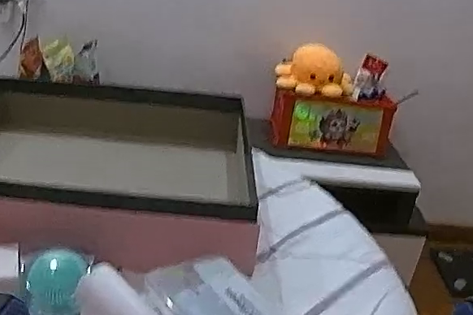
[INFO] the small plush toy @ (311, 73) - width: 19 cm
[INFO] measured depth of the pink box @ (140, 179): 45 cm
